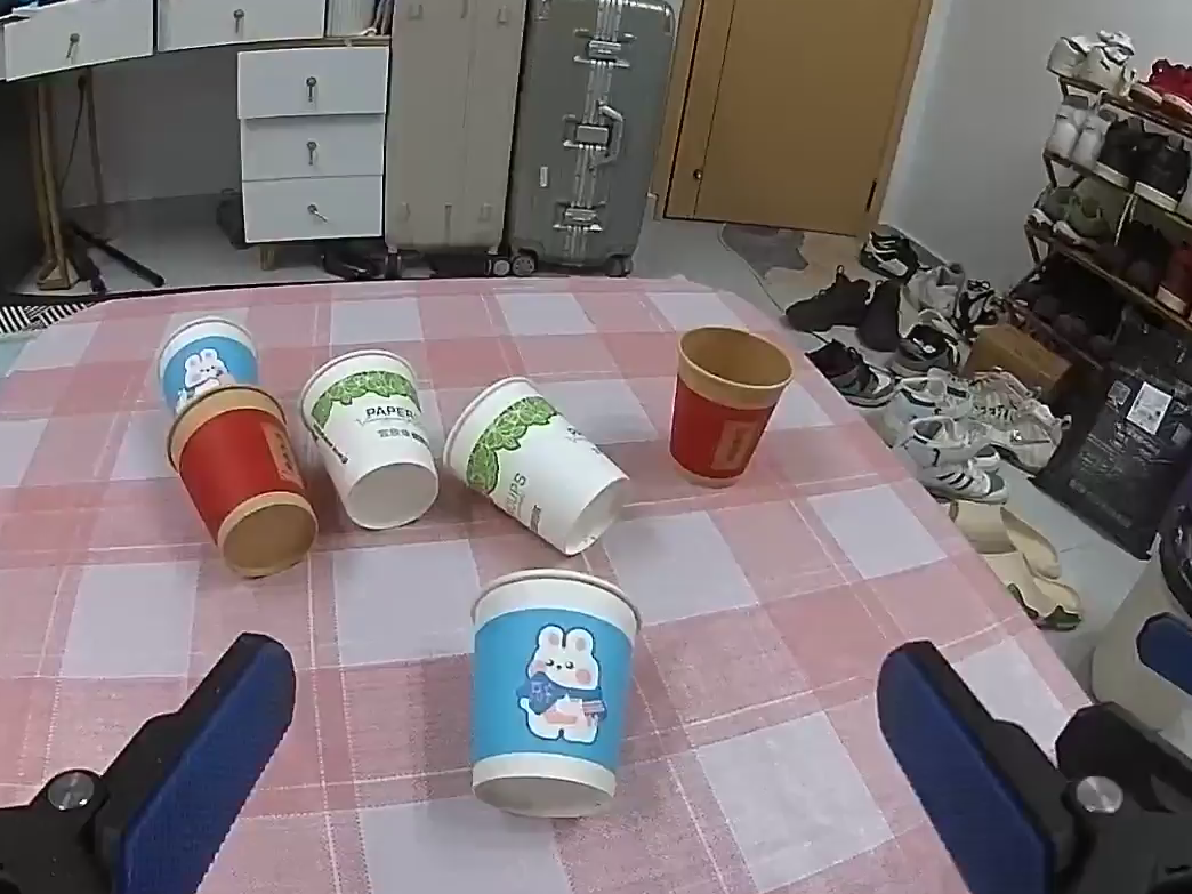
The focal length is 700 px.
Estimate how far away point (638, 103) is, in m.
1.543
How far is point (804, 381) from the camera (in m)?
0.584
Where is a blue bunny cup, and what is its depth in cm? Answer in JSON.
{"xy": [555, 636], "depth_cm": 26.0}
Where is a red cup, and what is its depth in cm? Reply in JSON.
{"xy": [707, 399], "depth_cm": 41.0}
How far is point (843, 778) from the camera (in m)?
0.287
